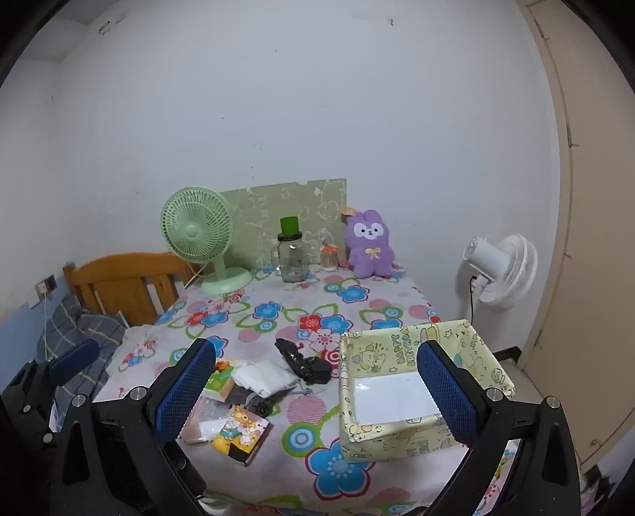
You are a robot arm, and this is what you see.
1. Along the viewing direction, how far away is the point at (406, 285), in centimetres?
63.8 centimetres
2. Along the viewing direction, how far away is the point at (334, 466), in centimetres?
22.7 centimetres
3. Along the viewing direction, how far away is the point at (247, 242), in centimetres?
82.6 centimetres
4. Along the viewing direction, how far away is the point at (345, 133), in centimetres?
68.4 centimetres
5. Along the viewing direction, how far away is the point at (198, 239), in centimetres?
58.5 centimetres
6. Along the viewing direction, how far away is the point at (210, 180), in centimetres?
73.6 centimetres
